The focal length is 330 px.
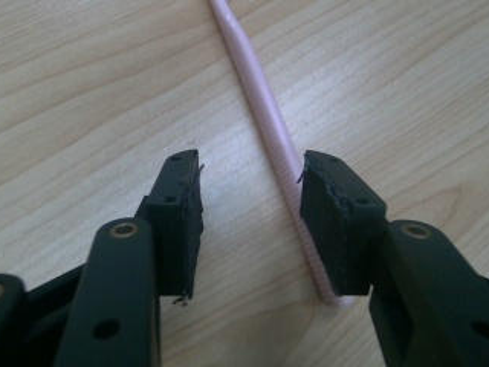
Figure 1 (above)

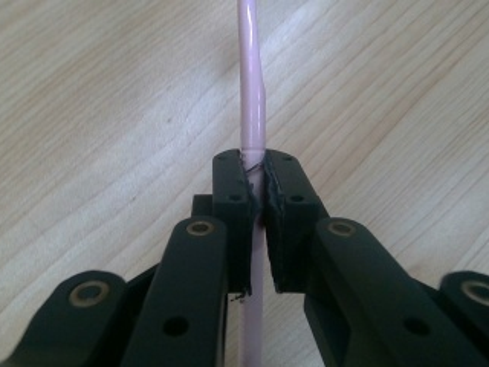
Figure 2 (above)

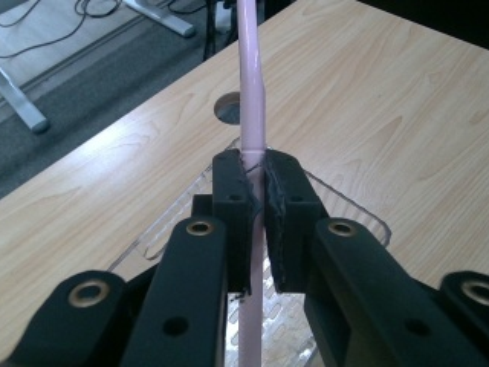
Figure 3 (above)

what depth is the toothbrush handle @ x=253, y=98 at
9.6 centimetres.
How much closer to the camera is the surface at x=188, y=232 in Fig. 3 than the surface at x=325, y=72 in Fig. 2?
9.2 centimetres.
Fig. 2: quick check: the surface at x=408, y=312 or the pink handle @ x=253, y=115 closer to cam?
The surface at x=408, y=312.
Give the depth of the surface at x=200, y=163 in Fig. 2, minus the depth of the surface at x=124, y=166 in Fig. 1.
2.9 centimetres.
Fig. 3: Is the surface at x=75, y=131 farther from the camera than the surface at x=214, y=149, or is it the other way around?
The surface at x=75, y=131.
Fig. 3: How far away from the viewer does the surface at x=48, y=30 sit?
156.1 centimetres.
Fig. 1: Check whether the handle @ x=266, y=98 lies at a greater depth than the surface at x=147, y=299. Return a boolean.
True
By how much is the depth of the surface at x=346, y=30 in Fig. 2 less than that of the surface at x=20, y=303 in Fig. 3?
8.2 centimetres.
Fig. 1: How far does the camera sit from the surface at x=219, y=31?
15.1 centimetres.
